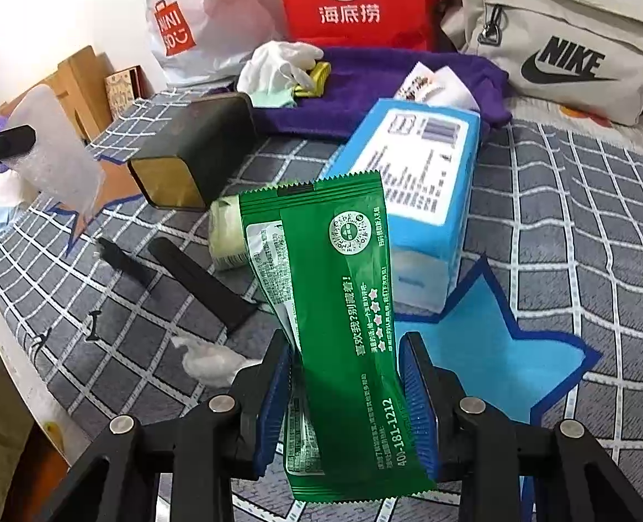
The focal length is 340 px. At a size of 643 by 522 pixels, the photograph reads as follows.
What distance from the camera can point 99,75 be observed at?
756mm

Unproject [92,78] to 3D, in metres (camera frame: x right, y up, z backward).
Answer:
(-0.701, 0.534, -0.738)

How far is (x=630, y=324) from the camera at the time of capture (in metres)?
0.156

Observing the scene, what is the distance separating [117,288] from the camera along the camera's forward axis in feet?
0.825

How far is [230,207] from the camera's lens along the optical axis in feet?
0.839

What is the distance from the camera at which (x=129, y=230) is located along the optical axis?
0.972ft

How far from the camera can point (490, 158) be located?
28.5cm

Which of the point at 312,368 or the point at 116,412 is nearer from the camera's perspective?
the point at 312,368

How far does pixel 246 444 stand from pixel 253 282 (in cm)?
17.0

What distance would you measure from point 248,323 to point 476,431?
17.0 cm

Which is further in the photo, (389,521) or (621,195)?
(621,195)

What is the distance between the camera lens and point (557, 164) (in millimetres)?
252

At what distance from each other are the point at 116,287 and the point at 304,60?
13.22 inches

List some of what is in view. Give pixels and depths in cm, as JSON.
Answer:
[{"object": "green sachet", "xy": [341, 320], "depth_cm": 10.9}, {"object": "dark tin box", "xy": [197, 154], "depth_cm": 26.5}, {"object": "blue tissue pack", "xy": [413, 171], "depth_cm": 19.5}, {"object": "crumpled white tissue", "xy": [211, 361], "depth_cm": 17.6}]

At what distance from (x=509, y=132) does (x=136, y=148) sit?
477mm

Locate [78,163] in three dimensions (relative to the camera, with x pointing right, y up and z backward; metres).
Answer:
(-0.161, 0.062, -0.174)

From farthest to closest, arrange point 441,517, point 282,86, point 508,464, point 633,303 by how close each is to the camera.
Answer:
1. point 282,86
2. point 633,303
3. point 441,517
4. point 508,464

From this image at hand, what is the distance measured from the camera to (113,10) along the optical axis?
23.83 inches
